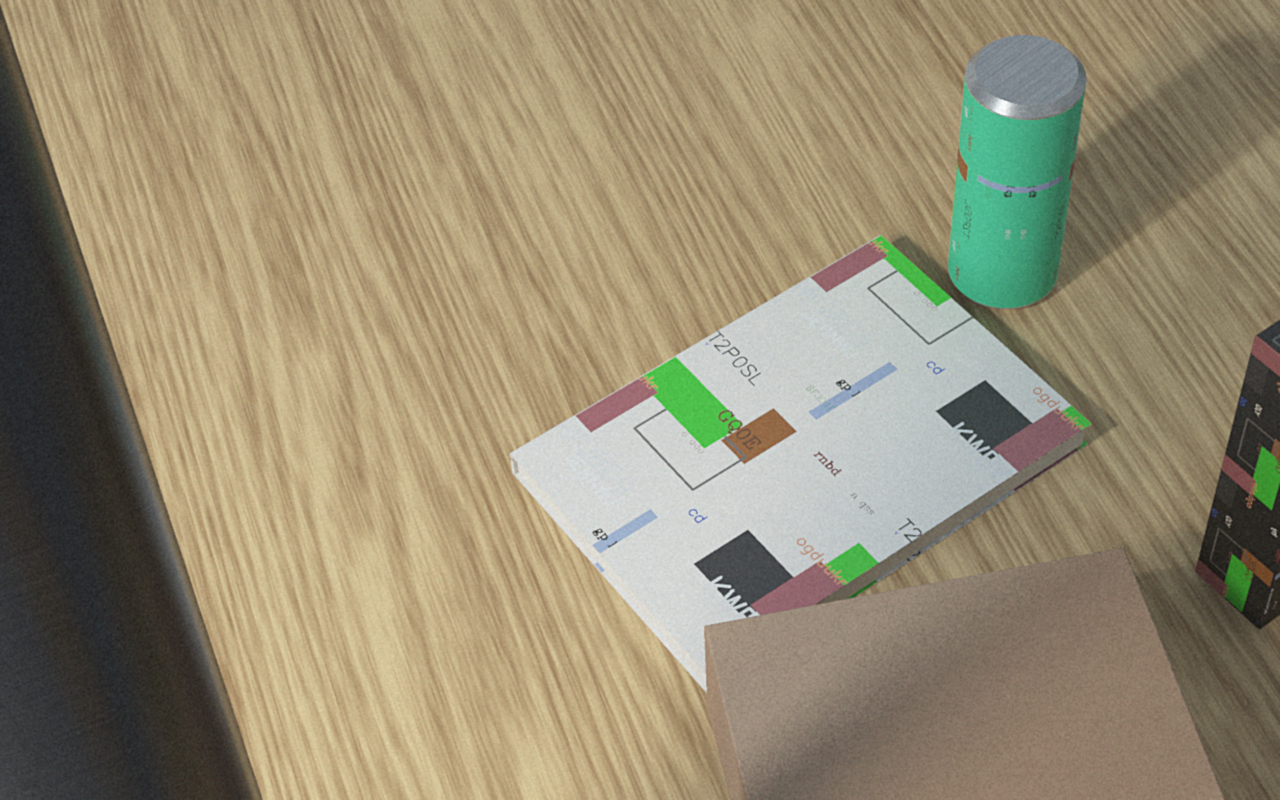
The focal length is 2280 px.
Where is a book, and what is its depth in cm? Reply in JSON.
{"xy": [798, 451], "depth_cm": 102.7}
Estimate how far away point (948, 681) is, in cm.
89.3
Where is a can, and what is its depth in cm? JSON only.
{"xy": [1014, 169], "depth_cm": 101.6}
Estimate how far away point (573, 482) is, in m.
1.021
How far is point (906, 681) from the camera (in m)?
0.894
